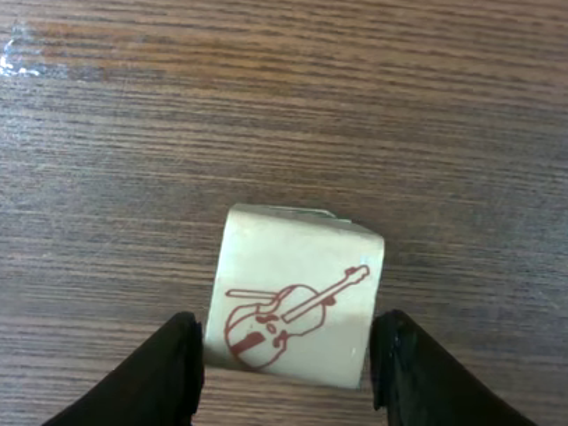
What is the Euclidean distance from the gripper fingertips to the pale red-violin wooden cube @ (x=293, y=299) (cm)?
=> Roughly 1.3 centimeters
